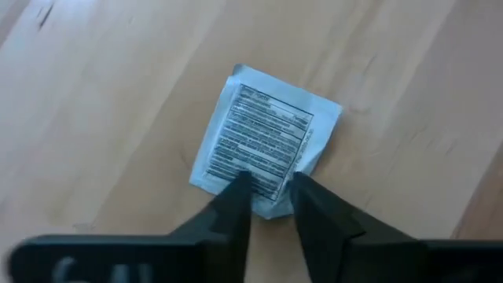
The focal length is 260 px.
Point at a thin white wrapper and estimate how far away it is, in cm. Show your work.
Location: (273, 121)
Edges: (210, 120), (313, 166)
Size in pixels = √((313 − 210)² + (166 − 120)²) = 113 px
Physical size ≈ 3.8 cm
Distance from the camera = focal length × physical size / size in pixels = 260 × 3.8 / 113 = 8.7 cm
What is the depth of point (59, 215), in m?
0.092
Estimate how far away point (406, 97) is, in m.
0.081
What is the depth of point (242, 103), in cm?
8.8
